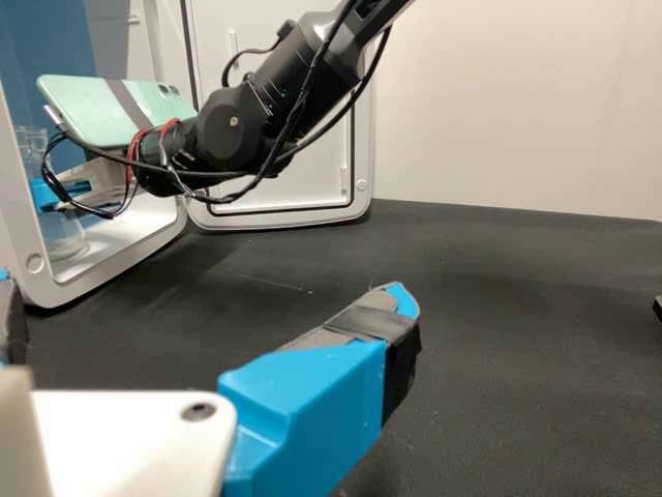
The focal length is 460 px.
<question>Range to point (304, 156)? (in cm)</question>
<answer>66.5</answer>
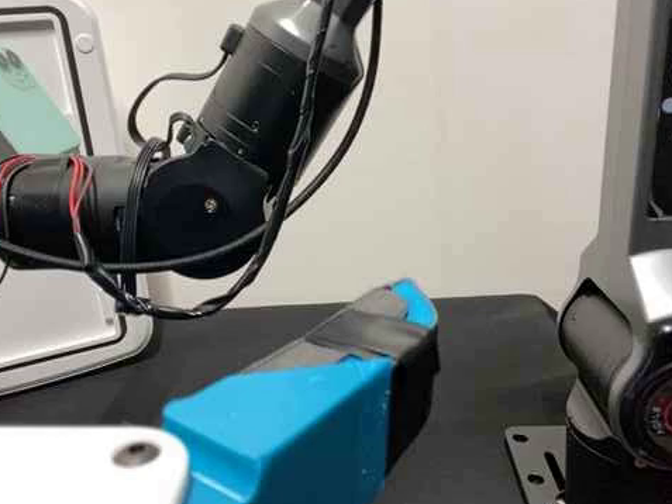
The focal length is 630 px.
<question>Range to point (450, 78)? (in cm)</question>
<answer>70.3</answer>
